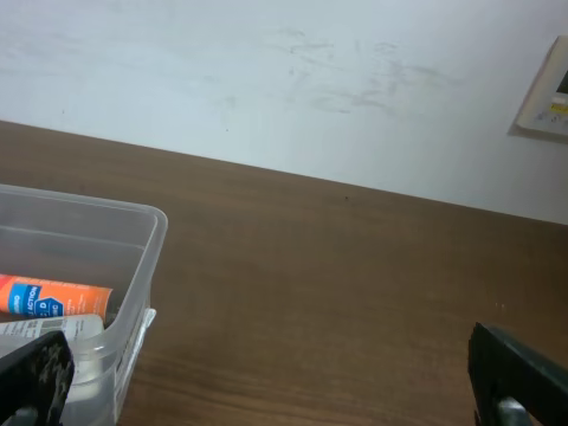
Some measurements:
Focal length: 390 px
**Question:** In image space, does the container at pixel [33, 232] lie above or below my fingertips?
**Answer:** above

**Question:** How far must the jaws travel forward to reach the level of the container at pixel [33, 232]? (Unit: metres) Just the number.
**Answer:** 0.181

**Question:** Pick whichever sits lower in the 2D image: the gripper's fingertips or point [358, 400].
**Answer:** point [358, 400]

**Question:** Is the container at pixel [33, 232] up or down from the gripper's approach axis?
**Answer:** down

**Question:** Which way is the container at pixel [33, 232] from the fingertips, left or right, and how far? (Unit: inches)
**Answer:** 6.6 to the left

